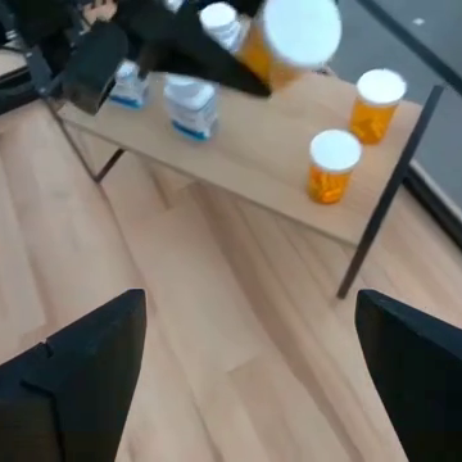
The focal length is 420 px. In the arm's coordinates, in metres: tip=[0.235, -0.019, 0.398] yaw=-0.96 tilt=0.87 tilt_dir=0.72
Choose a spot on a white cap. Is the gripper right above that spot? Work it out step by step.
White cap: at (300, 21)
Where the gripper would land: (271, 424)
Offset right in the picture ≈ 0.029 m
Offset up in the picture ≈ 0.165 m
Picture right, in the arm's axes = (cos(yaw), sin(yaw)) = (cos(-0.96), sin(-0.96)) = (0.574, -0.819)
Picture up, in the arm's axes = (-sin(yaw), cos(yaw)) = (0.819, 0.574)
Move = offset right × picture right + offset up × picture up = 0.029 × (0.574, -0.819) + 0.165 × (0.819, 0.574) = (0.152, 0.071) m
New position = tip + move = (0.235, -0.019) + (0.152, 0.071) = (0.387, 0.052) m
Length of the move = √(0.152² + 0.071²) = 0.168 m
Lined up (within 0.02 m)? 0.168 ≥ 0.02, so no
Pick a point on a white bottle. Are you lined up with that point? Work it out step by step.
White bottle: at (189, 94)
Where the gripper would land: (271, 424)
Offset right in the picture ≈ -0.061 m
Offset up in the picture ≈ 0.286 m
Picture right, in the arm's axes = (cos(yaw), sin(yaw)) = (cos(-0.96), sin(-0.96)) = (0.574, -0.819)
Picture up, in the arm's axes = (-sin(yaw), cos(yaw)) = (0.819, 0.574)
Move = offset right × picture right + offset up × picture up = -0.061 × (0.574, -0.819) + 0.286 × (0.819, 0.574) = (0.199, 0.214) m
New position = tip + move = (0.235, -0.019) + (0.199, 0.214) = (0.434, 0.195) m
Length of the move = √(0.199² + 0.214²) = 0.292 m
Lined up (within 0.02 m)? 0.292 ≥ 0.02, so no
